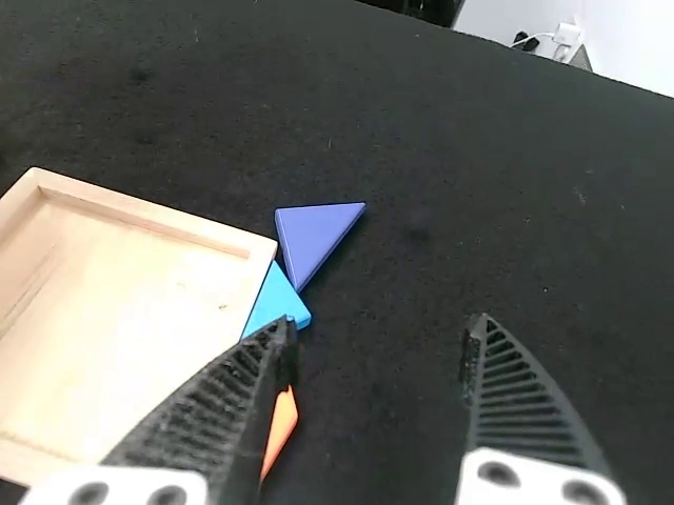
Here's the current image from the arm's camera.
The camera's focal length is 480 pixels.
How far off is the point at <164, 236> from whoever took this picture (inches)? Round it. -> 8 inches
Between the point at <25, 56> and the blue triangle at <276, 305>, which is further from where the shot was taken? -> the point at <25, 56>
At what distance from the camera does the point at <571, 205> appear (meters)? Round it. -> 0.27 meters
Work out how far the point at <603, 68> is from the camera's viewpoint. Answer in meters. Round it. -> 0.89 meters
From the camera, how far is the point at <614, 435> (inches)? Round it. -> 8 inches
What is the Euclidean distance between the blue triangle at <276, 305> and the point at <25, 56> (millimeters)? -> 216 millimeters
